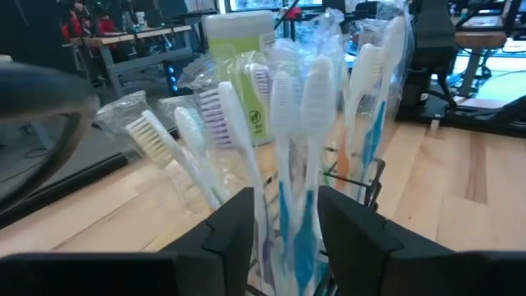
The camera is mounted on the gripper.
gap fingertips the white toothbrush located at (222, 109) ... 0.047 m.
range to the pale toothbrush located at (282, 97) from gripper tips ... 0.043 m.
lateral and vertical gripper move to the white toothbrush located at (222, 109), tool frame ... 0.029 m left / 0.032 m up.
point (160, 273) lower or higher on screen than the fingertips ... Lower.
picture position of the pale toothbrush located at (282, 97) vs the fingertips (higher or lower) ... Higher.
